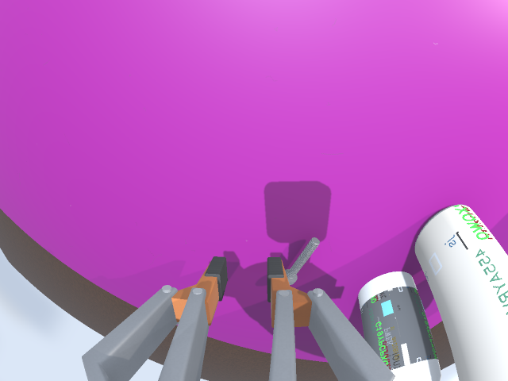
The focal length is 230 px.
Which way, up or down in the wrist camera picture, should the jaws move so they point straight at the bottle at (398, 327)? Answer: Down
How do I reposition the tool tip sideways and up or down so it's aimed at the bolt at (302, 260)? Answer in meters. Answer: Right by 0.035 metres; up by 0.003 metres
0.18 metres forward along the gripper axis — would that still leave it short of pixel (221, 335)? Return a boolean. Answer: False
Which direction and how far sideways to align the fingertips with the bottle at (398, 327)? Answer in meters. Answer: Right by 0.099 metres
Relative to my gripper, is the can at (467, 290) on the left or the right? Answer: Right
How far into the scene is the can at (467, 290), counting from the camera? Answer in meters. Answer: 0.067 metres
